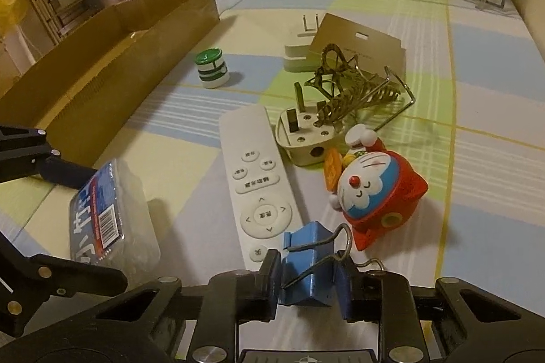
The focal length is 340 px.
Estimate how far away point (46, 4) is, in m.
1.46
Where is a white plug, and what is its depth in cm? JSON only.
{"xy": [304, 131], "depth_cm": 23.4}
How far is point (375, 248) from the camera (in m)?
0.19
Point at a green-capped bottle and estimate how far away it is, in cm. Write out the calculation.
Location: (212, 68)
Opposite edges: (197, 73), (226, 63)
Size in pixels = √((226 − 197)² + (73 − 63)²) = 31 px
Physical size ≈ 3.1 cm
Depth = focal length × physical size / size in pixels = 340 × 3.1 / 31 = 34.0 cm
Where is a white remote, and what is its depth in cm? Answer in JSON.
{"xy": [258, 181], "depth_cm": 21.2}
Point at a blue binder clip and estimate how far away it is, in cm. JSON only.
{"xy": [306, 270], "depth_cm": 13.3}
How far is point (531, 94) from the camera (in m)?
0.27
